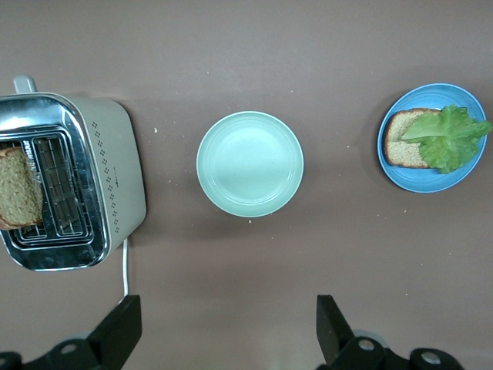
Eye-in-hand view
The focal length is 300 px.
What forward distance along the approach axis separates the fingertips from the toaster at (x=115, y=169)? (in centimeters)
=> 30.5
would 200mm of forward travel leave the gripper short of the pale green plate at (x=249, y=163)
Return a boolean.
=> true
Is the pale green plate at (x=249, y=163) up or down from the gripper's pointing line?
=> up
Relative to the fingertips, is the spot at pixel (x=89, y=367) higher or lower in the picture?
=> lower
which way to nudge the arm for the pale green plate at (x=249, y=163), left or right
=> right
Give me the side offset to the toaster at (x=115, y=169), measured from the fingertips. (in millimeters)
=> left by 197
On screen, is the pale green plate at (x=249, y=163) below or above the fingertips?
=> above
